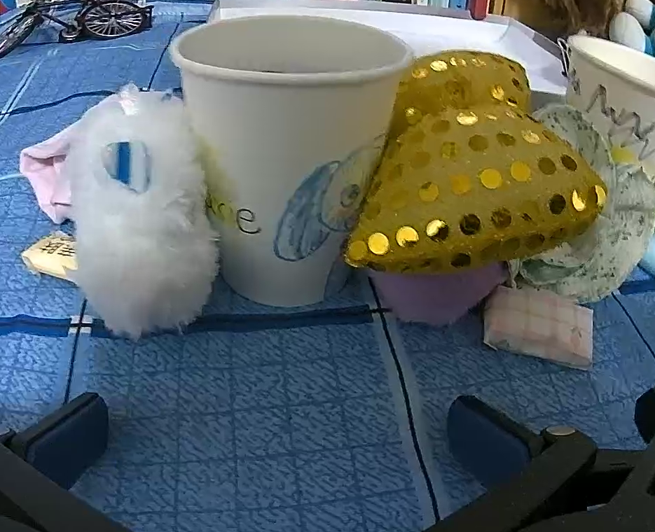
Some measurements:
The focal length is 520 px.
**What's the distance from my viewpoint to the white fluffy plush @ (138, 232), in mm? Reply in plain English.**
The distance between the lens and the white fluffy plush @ (138, 232) is 141 mm.

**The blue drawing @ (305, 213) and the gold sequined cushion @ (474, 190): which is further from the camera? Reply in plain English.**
Between the gold sequined cushion @ (474, 190) and the blue drawing @ (305, 213), the one that lies farther from the camera is the blue drawing.

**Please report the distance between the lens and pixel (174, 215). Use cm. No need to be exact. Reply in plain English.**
From the viewpoint of this photo, pixel (174, 215) is 15 cm away.

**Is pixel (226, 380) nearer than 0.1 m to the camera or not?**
no

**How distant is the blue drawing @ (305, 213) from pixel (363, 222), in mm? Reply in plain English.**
The blue drawing @ (305, 213) lies at a distance from pixel (363, 222) of about 20 mm.

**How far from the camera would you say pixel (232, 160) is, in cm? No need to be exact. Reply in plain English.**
From the viewpoint of this photo, pixel (232, 160) is 15 cm away.

